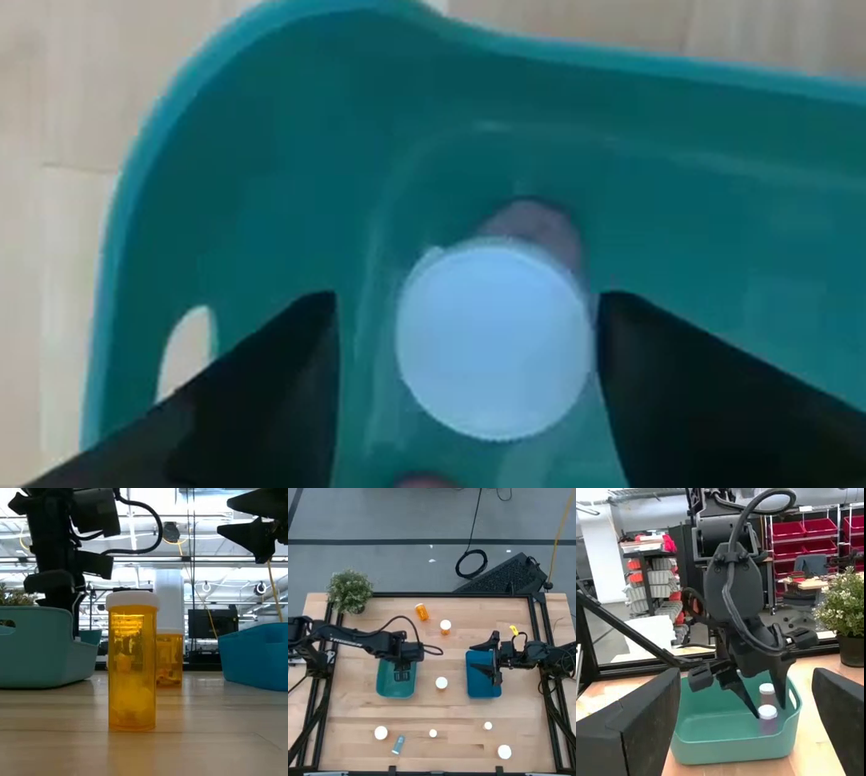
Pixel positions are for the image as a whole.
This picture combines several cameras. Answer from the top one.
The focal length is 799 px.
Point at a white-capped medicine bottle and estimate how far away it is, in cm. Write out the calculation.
Position in the image: (495, 336)
Endpoints: (493, 237), (493, 442)
Apparent span = 442 - 237 = 205 px
True span ≈ 2.7 cm
Depth = focal length × true span / apparent span = 799 × 2.7 / 205 = 10.5 cm
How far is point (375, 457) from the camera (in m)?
0.18
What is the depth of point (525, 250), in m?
0.10
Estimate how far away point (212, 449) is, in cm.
6.5
